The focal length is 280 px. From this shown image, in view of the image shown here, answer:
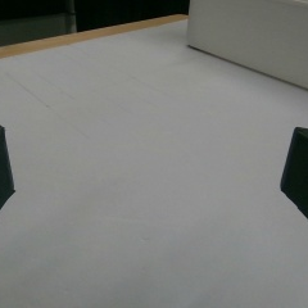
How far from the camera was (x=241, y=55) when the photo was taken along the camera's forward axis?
1.326ft

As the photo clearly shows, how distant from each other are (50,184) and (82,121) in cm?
8.7

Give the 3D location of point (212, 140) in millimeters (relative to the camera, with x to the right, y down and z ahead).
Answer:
(55, -13, 269)

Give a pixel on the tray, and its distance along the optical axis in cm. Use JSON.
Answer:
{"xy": [304, 49], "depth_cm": 34.8}

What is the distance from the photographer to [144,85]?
0.344 meters

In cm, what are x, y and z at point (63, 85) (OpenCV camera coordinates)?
(-10.8, -8.2, 32.3)

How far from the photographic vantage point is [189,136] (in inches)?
10.62

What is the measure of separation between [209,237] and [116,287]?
0.068m

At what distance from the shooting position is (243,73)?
40.0 centimetres

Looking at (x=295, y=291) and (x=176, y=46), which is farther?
(x=176, y=46)

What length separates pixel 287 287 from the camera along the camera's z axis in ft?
0.539

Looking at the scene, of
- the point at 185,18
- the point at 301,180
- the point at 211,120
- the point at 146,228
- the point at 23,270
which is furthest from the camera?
the point at 185,18

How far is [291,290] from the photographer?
16.3 centimetres

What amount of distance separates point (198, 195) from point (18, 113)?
191mm

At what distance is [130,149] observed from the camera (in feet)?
0.801

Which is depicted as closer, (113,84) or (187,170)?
(187,170)

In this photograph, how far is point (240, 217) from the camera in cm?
20.0

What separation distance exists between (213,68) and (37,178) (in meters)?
0.299
